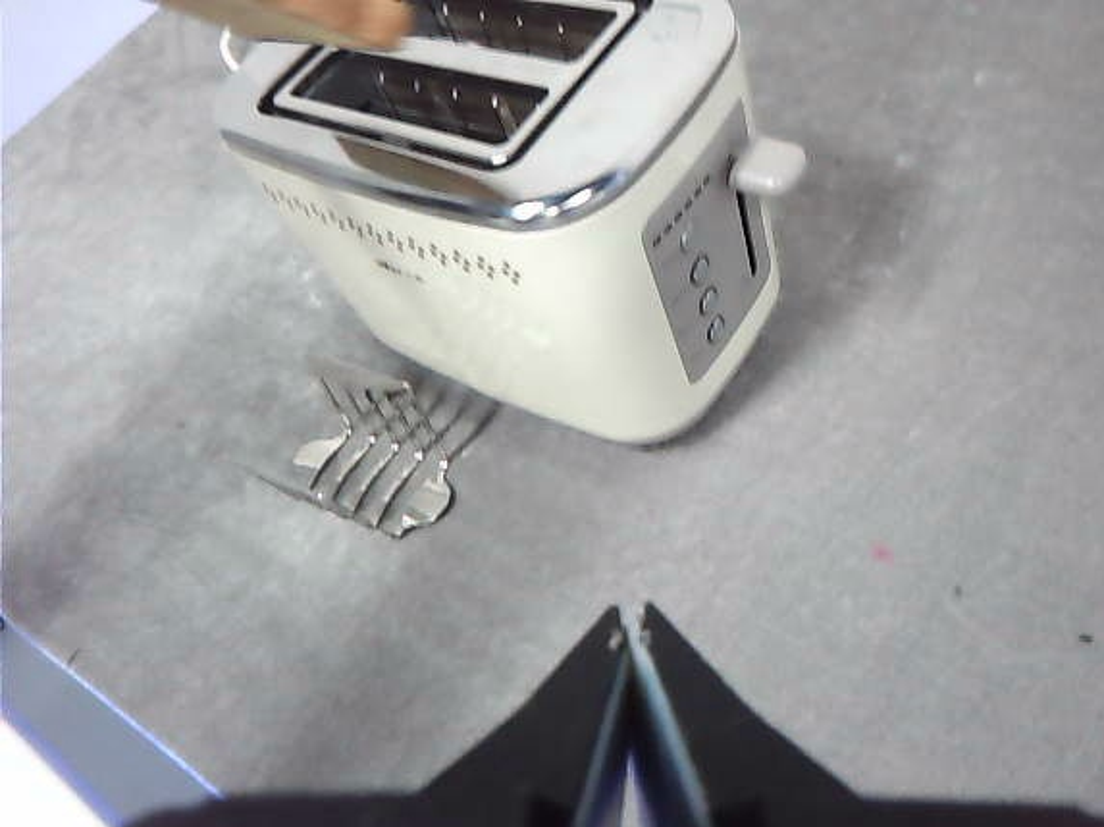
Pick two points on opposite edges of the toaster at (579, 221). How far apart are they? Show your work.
Real size ≈ 24.5 cm
Edge pixels: (286, 221), (769, 221)
Apparent size = 769 - 286 = 483 px
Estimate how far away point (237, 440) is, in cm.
55.2
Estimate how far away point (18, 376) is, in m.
0.641
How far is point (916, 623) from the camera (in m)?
0.389
